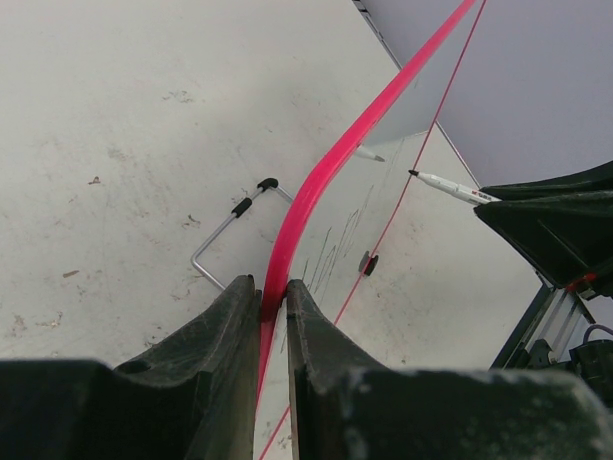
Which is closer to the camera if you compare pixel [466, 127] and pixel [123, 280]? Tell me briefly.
Pixel [123, 280], by the look of it.

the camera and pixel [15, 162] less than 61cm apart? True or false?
true

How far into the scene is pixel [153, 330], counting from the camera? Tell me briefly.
35.7cm, roughly.

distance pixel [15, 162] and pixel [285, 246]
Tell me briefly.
About 32.9cm, straight-line.

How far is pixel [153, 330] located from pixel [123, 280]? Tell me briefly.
My estimate is 5.0cm.

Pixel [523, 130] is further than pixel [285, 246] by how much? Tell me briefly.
Close to 69.1cm.

